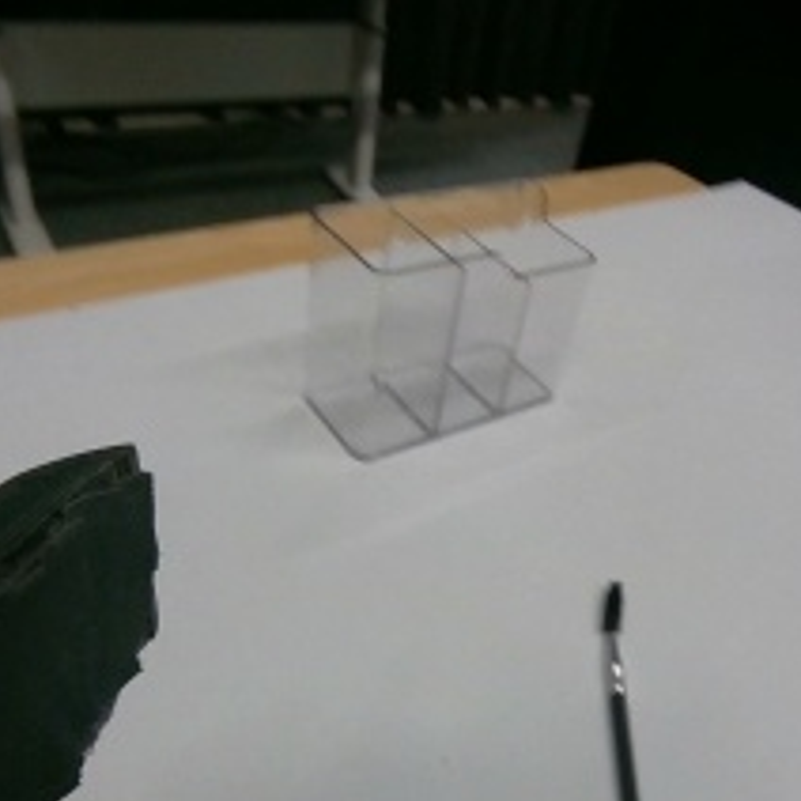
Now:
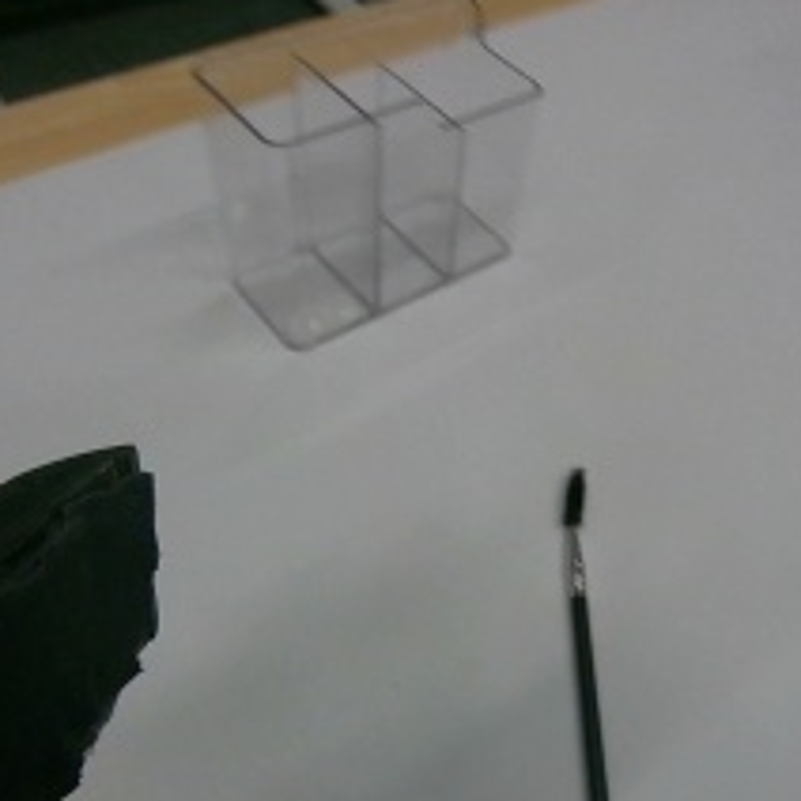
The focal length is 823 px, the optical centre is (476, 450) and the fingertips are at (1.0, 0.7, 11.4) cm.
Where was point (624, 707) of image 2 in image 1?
out of view
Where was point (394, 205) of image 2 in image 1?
[459, 346]
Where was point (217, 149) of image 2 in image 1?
[315, 282]
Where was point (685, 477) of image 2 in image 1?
[714, 599]
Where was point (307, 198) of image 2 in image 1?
[382, 333]
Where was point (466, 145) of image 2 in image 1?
[531, 295]
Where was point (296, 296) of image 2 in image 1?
[362, 415]
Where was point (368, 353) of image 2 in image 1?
[425, 469]
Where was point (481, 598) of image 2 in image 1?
[525, 689]
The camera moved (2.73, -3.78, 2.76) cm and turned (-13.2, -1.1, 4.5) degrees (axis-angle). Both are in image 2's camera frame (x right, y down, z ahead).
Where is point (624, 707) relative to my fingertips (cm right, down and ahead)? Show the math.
Same point in image 1: out of view, so can't triangulate
Depth: about 27.7 cm
Right of the camera = (x - centre x) * depth / focal length = (624 - 476) * 27.7 / 823 = 5.0 cm
Down from the camera = (y - centre y) * depth / focal length = (707 - 450) * 27.7 / 823 = 8.6 cm
From the fingertips = (right, down, depth) - fingertips = (5.0, 8.6, 27.7) - (1.0, 0.7, 11.4) = (4.0, 7.9, 16.3) cm
Is that point where the fingertips would close? no
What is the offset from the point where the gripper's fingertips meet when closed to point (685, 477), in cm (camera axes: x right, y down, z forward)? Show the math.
Same point in image 1: (714, 599)
Lens distortion: small
With the camera's turn undone = (714, 599) rotated by (13.2, 1.1, -4.5) degrees = (732, 389)
Parallax in y = 389 - 477 = -88 px
Pixels from centre = 389 - 450 = -61 px
Depth = (focal length * move down - pixels from centre * move ahead) / parallax = (823 * (-3.78) - (-61) * 2.76) / (-88) = (-3110.94 - (-168.36)) / (-88) = -2942.58 / (-88) = 33.4 cm
Right of the camera = (x - centre x) * depth / focal length = (685 - 476) * 33.4 / 823 = 8.5 cm
Down from the camera = (y - centre y) * depth / focal length = (477 - 450) * 33.4 / 823 = 1.1 cm
From the fingertips = (right, down, depth) - fingertips = (8.5, 1.1, 33.4) - (1.0, 0.7, 11.4) = (7.5, 0.4, 22.0) cm
Is that point where the fingertips would close? no
